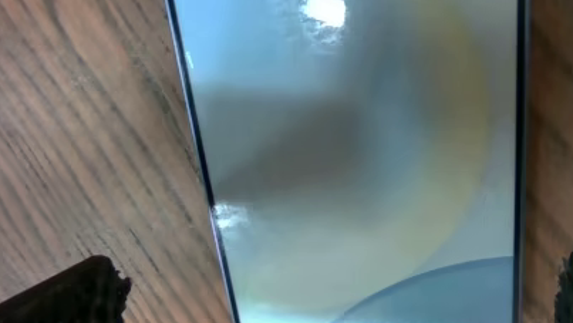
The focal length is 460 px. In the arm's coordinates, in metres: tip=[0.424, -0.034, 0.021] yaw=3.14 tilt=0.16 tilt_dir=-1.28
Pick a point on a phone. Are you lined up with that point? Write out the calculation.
Phone: pixel (344, 120)
Spot straight below the gripper: (346, 223)
Offset right in the image: about -0.001 m
Offset up in the image: about 0.027 m
Image right, in the arm's axes = (cos(yaw), sin(yaw)) = (cos(3.14), sin(3.14)) = (-1.000, 0.002)
Image up, in the arm's axes = (-sin(yaw), cos(yaw)) = (-0.002, -1.000)
Move = offset right * image right + offset up * image up = -0.001 * (-1.000, 0.002) + 0.027 * (-0.002, -1.000) = (0.001, -0.027) m
Goal = tip + move = (0.424, -0.034) + (0.001, -0.027) = (0.425, -0.061) m
Length of the move = sqrt(0.001^2 + (-0.027)^2) = 0.027 m
Lined up (within 0.02 m)? 0.027 >= 0.02, so no
